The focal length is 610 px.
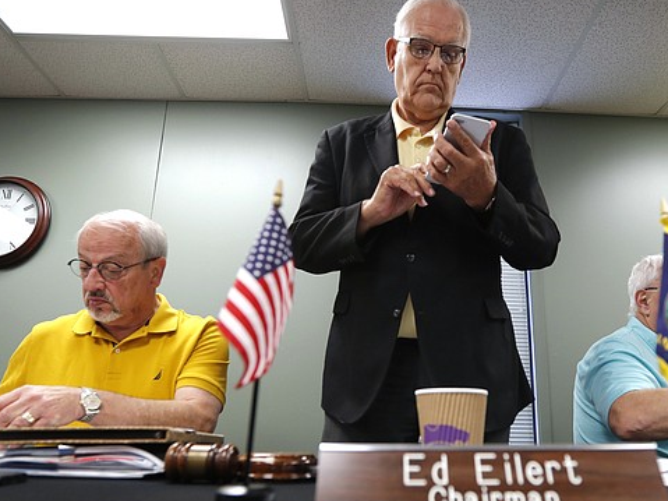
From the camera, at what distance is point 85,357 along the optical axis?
1.72m

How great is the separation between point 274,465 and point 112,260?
3.83 ft

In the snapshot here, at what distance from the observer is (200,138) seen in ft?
11.2

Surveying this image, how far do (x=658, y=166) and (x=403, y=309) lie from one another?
2841mm

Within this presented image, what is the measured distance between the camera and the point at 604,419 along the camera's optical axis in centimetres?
144

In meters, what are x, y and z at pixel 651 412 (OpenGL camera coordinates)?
(0.68, -0.35, -1.25)

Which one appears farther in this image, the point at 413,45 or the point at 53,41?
the point at 53,41

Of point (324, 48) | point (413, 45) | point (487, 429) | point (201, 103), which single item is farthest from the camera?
point (201, 103)

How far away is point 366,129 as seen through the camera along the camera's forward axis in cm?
138

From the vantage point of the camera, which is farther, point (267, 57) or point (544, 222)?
point (267, 57)

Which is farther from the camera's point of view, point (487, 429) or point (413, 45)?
point (413, 45)

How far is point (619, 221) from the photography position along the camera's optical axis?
3.25 meters

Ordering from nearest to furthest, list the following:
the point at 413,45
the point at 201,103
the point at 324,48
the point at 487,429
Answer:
the point at 487,429 < the point at 413,45 < the point at 324,48 < the point at 201,103

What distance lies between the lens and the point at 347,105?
3433 mm

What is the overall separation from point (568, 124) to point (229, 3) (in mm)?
1946

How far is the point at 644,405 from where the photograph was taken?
1.27 m

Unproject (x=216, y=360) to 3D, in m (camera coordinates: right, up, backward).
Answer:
(-0.31, -0.29, -1.66)

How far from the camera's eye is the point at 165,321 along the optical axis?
1770 mm

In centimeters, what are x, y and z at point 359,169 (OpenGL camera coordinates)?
(6, 17, -132)

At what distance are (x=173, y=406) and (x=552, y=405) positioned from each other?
2156 millimetres

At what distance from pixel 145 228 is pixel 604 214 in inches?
97.5

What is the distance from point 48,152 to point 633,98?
10.4 feet

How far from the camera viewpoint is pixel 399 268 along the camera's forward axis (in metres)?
1.17
